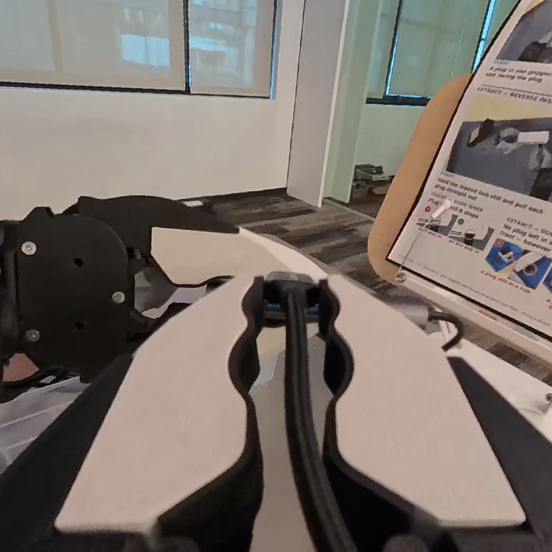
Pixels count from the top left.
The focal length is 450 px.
<question>The surface at (239, 96) from the surface at (266, 215), distance? A rough figure will do.</question>
<answer>0.9 m or so.</answer>
<question>Estimate how far from the lens the surface at (344, 131) is. A rough figure will do.</question>
<answer>I'd estimate 3.7 m.</answer>
<question>Give an estimate of the distance between the surface at (344, 131) and the surface at (167, 46). A rough figure will do.</question>
<answer>I'd say 1.5 m.</answer>
<question>Distance of the surface at (167, 46) from the lens? A rough figure will do.</question>
<answer>About 3.0 m from the camera.</answer>
<question>From this vantage point, how far off is the surface at (266, 215)? A rough figure will do.</question>
<answer>The surface at (266, 215) sits about 3.4 m away.</answer>
<question>Find the depth of the surface at (239, 96). A rough figure will do.</question>
<answer>Its depth is about 3.4 m.</answer>
